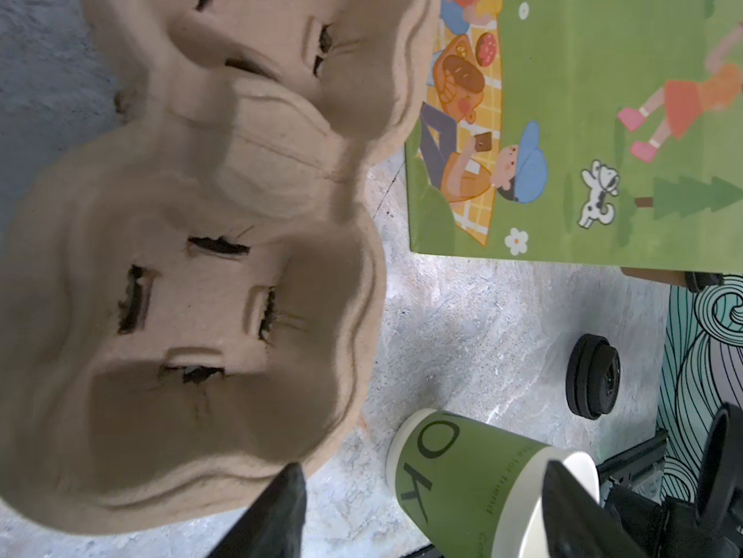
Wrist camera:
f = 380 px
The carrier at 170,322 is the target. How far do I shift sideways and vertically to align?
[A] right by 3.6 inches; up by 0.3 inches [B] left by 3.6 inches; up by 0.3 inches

B

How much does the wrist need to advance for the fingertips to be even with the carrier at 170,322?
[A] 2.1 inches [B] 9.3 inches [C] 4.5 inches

A

